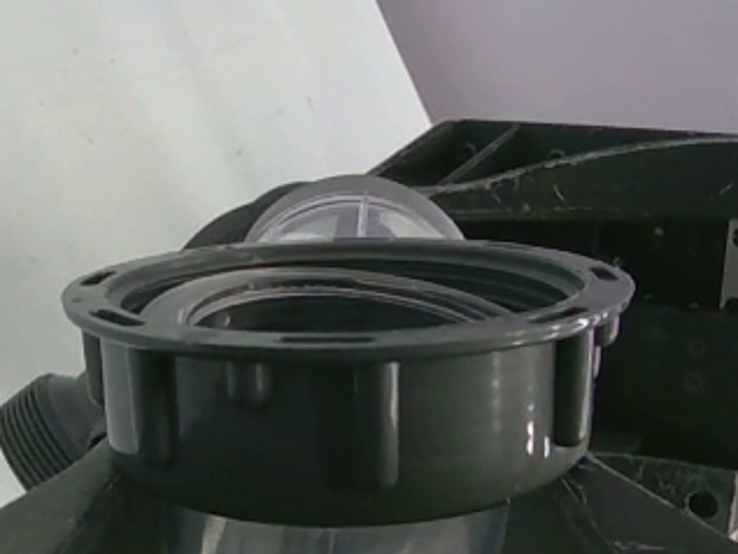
> Distance of the surface at [678, 119] from the lens (inches)? Reply in plain English.
From where the picture was taken, the surface at [678, 119] is about 32.1 inches away.
> which is deeper the surface at [545, 489] or the surface at [124, 278]
Reply in plain English.
Of the surface at [545, 489] and the surface at [124, 278], the more remote from the camera is the surface at [124, 278].
> Report the depth difference of the surface at [182, 31] with respect to the surface at [692, 494]. Report lengths in inches. Reply in plain English.
The extra depth of the surface at [182, 31] over the surface at [692, 494] is 13.8 inches.
